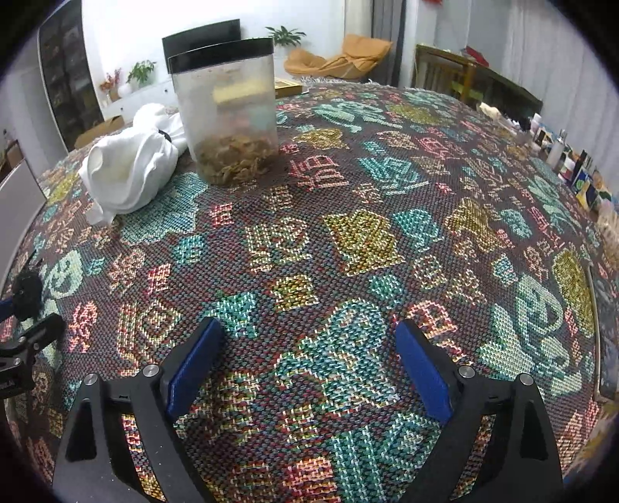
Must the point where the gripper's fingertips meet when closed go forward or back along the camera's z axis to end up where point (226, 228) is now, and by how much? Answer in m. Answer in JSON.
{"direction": "forward", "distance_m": 0.030}

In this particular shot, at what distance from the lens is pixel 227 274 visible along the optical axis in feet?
0.449

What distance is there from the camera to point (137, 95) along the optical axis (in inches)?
68.09

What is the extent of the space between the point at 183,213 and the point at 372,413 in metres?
0.184

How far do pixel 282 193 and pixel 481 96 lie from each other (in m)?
2.345

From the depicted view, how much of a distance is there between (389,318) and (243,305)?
79mm

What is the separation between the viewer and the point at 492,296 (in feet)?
0.396

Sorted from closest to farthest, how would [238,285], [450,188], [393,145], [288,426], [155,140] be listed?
[288,426] → [238,285] → [155,140] → [450,188] → [393,145]

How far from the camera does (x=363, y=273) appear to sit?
136 mm

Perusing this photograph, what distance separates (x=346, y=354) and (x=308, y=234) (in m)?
0.079

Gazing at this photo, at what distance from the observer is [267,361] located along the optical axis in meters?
0.106

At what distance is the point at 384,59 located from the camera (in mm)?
1645

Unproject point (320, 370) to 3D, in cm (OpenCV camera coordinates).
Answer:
(0.7, 5.4, 10.4)

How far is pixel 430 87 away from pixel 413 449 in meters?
2.516

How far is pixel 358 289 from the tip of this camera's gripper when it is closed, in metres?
0.033

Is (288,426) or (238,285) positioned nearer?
(288,426)

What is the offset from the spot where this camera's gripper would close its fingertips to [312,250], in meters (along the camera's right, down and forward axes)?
(0.003, -0.040, 0.018)

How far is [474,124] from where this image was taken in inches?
13.59

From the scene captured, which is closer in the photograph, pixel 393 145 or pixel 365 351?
pixel 365 351

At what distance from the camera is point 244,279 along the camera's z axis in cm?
13.4

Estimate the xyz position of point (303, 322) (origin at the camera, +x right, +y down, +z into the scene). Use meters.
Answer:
(-0.001, 0.033, 0.119)

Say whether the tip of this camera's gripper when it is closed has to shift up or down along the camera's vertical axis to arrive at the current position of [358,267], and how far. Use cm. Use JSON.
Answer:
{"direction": "up", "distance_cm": 3.0}

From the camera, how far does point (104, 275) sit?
13.6 cm

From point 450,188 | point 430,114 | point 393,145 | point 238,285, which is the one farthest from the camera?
point 430,114

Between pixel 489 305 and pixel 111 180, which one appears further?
pixel 111 180

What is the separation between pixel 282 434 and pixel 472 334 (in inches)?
4.50

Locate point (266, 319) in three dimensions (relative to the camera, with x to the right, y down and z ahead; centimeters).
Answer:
(-2.0, 3.2, 12.0)
